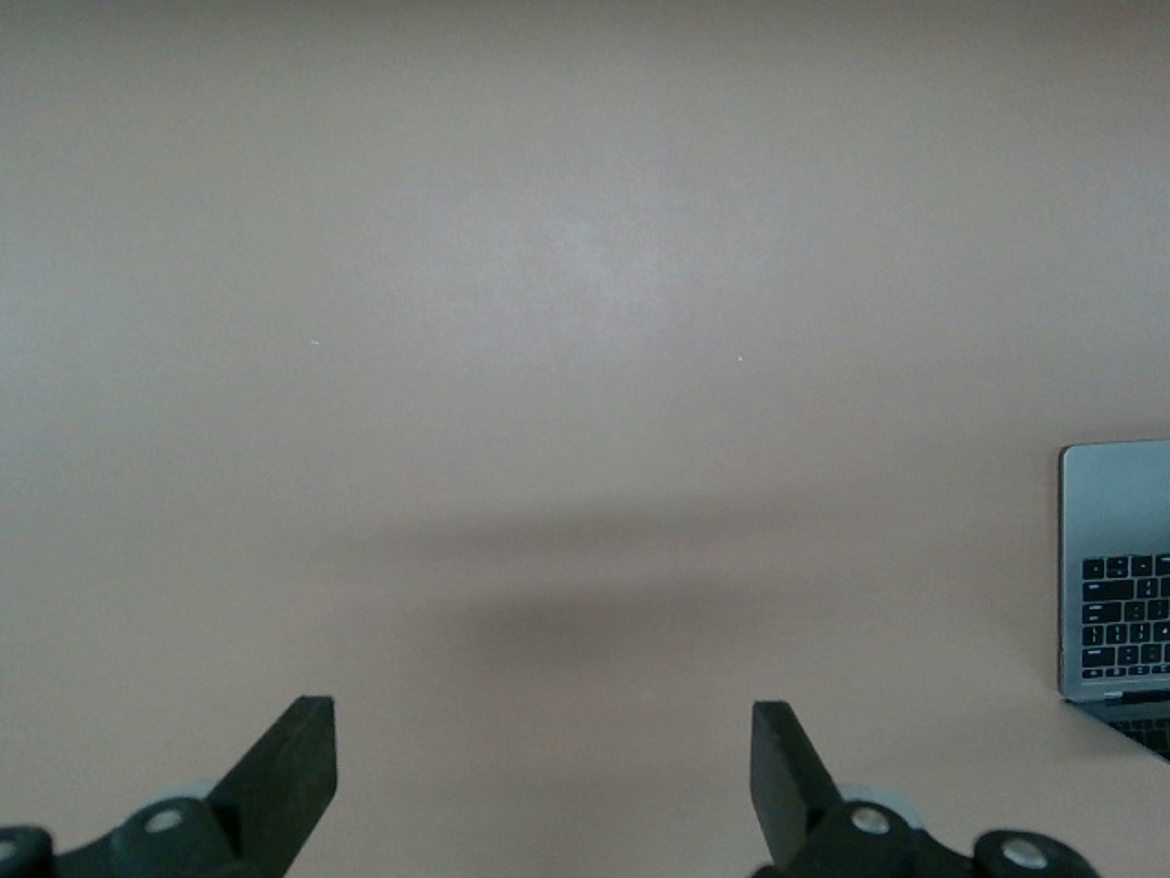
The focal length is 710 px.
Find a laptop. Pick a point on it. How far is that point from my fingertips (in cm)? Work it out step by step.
Where the fingertips would meet: at (546, 715), depth ≈ 16.4 cm
Laptop: at (1116, 483), depth ≈ 55.6 cm
Ahead = object depth - fingertip depth = 55.6 - 16.4 = 39.2 cm
Right of the fingertips ≈ 42.6 cm
Down from the fingertips ≈ -3.3 cm
Distance = √(ahead² + right² + down²) = √(39.2² + 42.6² + (-3.3)²) = 58.0 cm
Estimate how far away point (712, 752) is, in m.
0.582
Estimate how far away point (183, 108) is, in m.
0.528
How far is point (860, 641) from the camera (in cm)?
57.2
